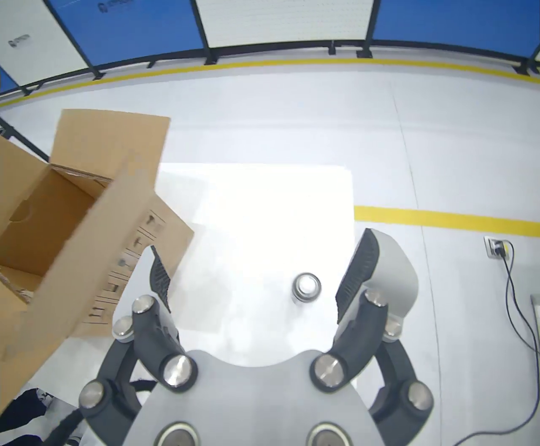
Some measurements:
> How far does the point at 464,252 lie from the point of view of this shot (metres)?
0.926
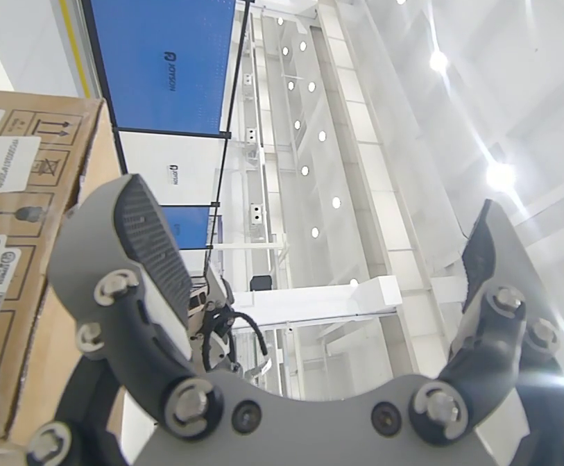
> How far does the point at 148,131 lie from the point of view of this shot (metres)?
3.214
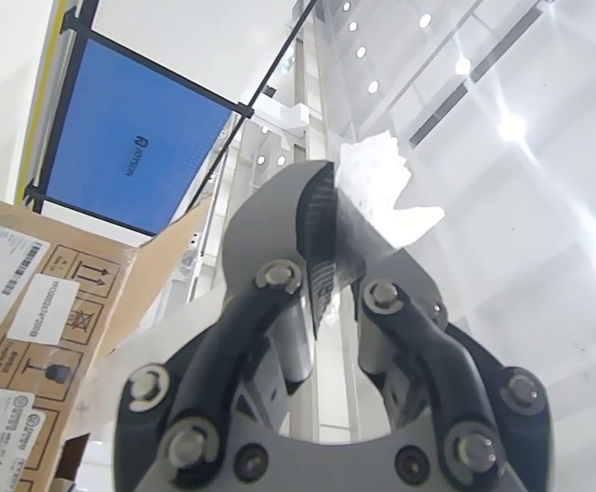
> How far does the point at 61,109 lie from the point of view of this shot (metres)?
2.517
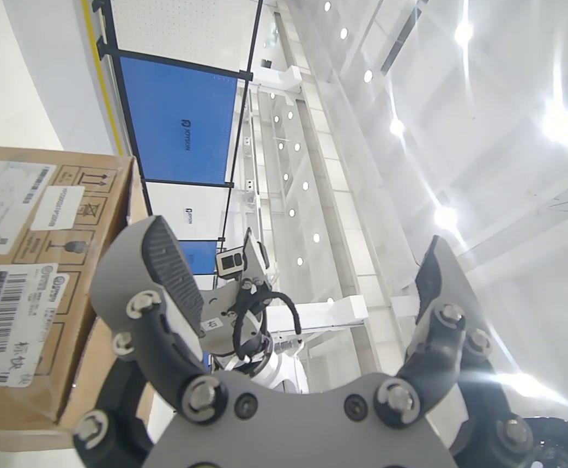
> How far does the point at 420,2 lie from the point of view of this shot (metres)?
4.534
